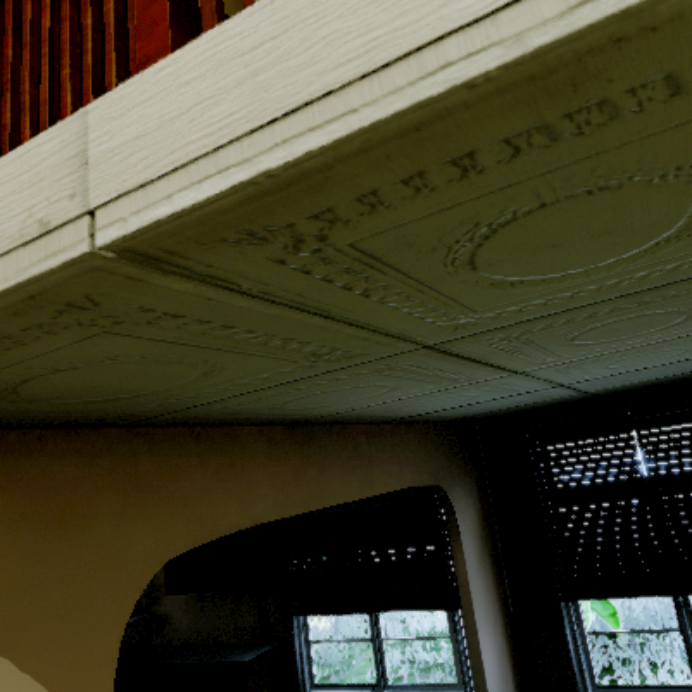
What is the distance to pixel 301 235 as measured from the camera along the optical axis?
73 centimetres

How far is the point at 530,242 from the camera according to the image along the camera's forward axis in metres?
0.86

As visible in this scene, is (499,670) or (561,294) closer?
(561,294)

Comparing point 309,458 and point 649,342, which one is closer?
point 649,342

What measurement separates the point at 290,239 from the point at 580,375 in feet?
8.27

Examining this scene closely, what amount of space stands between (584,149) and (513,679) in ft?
17.8

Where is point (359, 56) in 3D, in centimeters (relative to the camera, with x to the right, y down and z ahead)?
(2, -28, 52)

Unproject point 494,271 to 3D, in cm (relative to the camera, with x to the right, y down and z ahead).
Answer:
(27, -14, 98)

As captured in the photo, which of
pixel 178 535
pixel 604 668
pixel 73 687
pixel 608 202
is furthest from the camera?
pixel 604 668

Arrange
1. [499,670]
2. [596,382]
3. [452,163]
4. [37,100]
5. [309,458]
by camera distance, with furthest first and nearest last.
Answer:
[499,670], [596,382], [309,458], [37,100], [452,163]

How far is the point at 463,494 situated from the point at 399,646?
5.99 metres

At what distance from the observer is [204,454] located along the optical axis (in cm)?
251

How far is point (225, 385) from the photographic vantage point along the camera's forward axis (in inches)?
66.9

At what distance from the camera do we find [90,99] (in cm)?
125

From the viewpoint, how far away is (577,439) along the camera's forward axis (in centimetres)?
488

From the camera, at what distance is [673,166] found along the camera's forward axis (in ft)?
2.15

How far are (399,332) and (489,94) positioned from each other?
877mm

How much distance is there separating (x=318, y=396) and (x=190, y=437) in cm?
65

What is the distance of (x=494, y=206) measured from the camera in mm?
711

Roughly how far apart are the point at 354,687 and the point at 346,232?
248 inches

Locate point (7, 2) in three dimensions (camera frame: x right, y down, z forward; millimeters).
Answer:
(-865, -895, 1499)

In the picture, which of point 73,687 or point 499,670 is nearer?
point 73,687

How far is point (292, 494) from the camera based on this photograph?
2935mm
